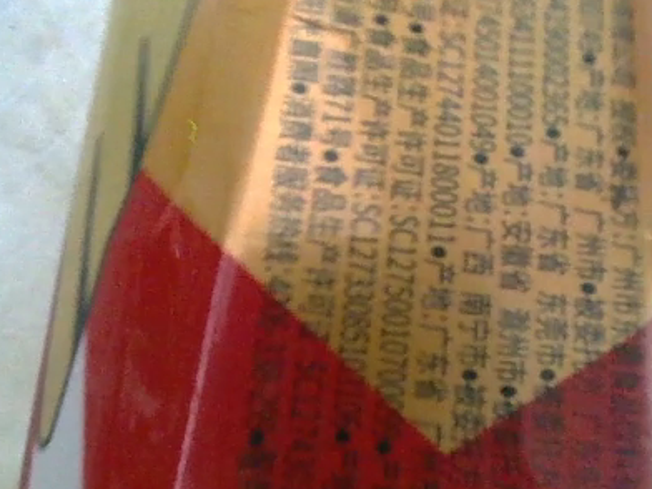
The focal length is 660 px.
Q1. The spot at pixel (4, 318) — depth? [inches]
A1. 4.1 in

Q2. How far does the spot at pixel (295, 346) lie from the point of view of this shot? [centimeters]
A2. 5.3 cm

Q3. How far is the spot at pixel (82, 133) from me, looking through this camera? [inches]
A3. 4.4 in

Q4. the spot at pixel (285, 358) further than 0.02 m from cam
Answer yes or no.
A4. yes

